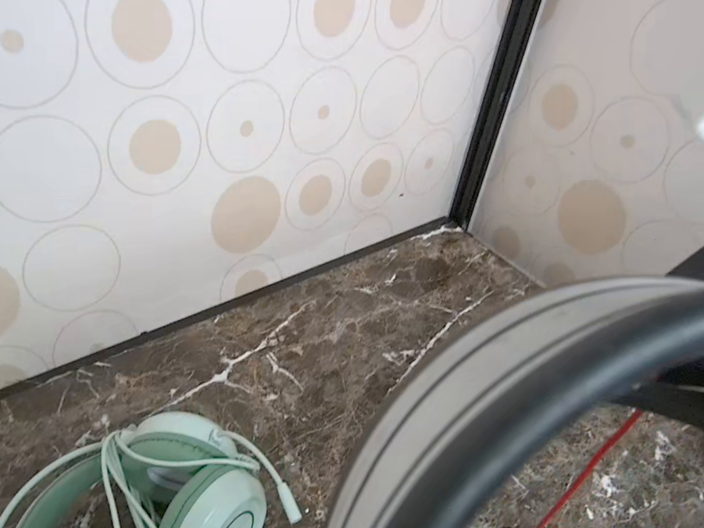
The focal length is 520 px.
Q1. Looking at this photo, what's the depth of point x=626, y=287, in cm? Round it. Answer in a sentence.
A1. Point x=626, y=287 appears at a camera distance of 7 cm.

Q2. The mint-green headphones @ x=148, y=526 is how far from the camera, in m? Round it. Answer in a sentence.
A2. The range from the camera to the mint-green headphones @ x=148, y=526 is 0.38 m.

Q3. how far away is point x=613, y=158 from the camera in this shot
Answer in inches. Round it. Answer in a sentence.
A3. Along the camera's viewing axis, point x=613, y=158 is 30 in out.

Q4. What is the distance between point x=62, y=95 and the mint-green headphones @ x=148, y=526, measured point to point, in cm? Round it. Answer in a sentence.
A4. Measured point to point, point x=62, y=95 and the mint-green headphones @ x=148, y=526 are 37 cm apart.

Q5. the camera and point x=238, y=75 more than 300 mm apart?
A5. yes

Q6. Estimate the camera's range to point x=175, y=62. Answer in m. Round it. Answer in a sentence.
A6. The distance from the camera to point x=175, y=62 is 0.54 m.

